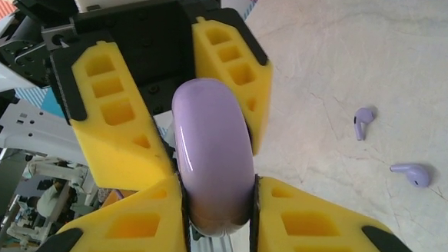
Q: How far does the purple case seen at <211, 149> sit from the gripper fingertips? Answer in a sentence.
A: The purple case seen at <211, 149> sits 2.4 cm from the gripper's fingertips.
